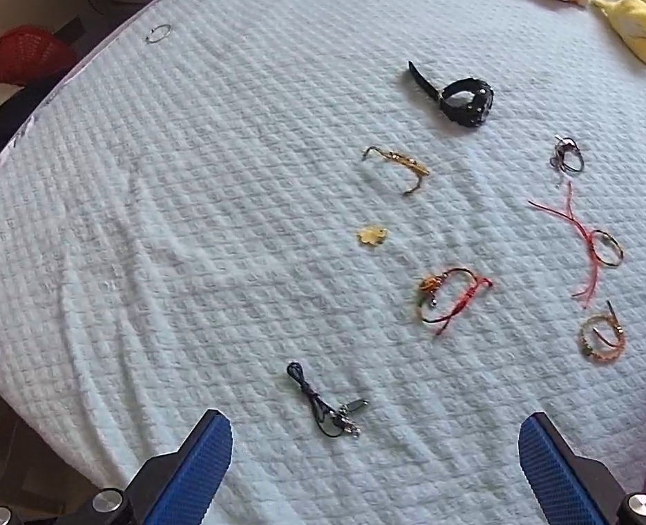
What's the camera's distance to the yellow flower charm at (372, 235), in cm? About 43.1 cm
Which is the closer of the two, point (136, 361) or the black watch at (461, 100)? Point (136, 361)
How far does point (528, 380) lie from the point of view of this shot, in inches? About 14.1 in
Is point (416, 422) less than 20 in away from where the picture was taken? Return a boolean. True
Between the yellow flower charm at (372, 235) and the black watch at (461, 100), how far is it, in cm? About 24.4 cm
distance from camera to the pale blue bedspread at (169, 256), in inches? About 17.3 in
